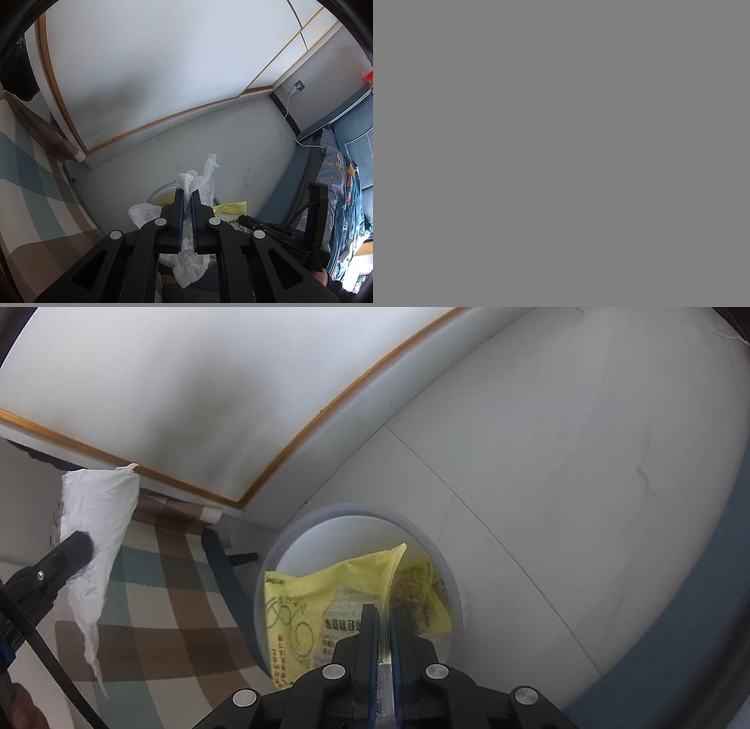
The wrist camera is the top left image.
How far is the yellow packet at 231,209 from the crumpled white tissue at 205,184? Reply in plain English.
Approximately 16.1 centimetres.
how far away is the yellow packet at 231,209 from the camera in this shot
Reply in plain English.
It's roughly 25.0 centimetres from the lens.
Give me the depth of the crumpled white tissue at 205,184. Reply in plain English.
The depth is 12.3 centimetres.
